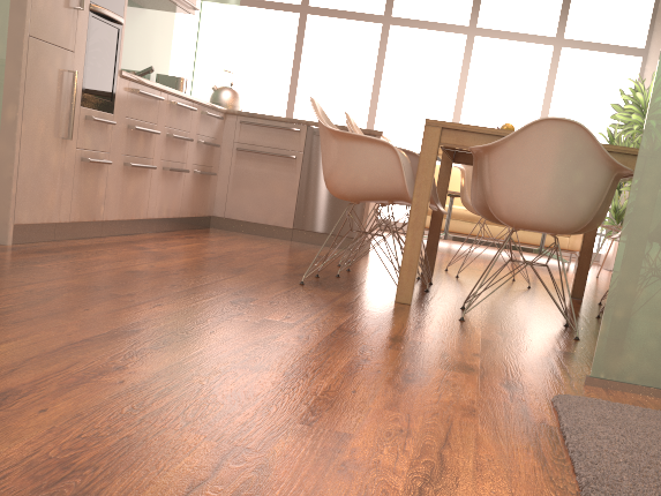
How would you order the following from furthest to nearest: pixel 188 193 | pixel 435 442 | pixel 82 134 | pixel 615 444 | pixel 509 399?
1. pixel 188 193
2. pixel 82 134
3. pixel 509 399
4. pixel 615 444
5. pixel 435 442

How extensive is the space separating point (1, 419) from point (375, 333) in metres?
1.94

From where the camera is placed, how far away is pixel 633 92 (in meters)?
10.9

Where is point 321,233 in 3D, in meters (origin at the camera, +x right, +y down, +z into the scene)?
(-0.07, -0.10, 7.91)

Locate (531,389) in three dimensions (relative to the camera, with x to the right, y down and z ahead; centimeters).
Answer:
(57, 40, 290)

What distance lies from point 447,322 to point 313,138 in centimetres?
388

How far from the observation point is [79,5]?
16.5ft

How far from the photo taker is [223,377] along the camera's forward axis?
7.88 feet

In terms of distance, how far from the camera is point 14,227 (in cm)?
464

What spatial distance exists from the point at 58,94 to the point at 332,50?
8331mm

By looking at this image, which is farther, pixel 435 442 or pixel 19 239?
pixel 19 239

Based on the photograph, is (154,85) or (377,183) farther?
(154,85)

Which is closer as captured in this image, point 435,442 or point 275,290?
point 435,442

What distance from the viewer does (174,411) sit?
6.57ft

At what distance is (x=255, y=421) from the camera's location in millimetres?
2020

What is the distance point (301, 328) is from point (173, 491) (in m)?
1.92

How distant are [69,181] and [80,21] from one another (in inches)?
29.7

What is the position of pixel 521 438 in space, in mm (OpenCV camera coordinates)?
(425, 420, 2235)

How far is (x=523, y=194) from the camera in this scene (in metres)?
4.29

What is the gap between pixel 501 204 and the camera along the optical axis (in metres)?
4.36

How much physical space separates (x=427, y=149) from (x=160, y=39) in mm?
4381

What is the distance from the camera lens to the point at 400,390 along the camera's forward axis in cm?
258

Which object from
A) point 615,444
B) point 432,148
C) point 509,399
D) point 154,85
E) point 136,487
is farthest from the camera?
point 154,85
